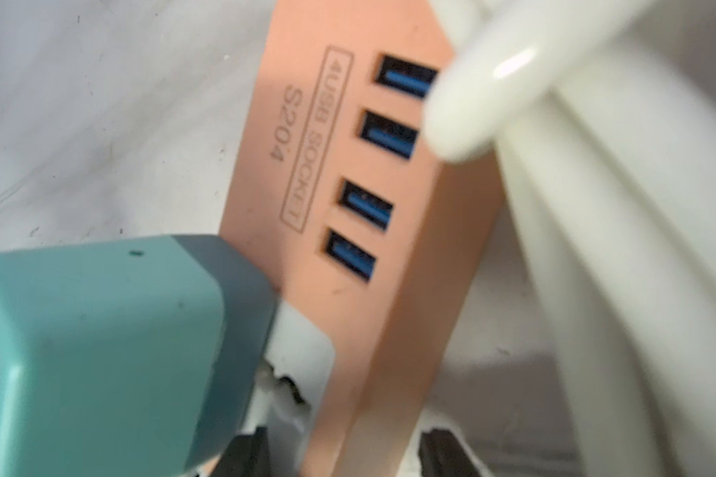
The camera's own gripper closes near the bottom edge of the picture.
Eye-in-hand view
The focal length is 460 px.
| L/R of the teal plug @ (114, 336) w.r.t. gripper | left |
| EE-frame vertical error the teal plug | 3.9 cm up |
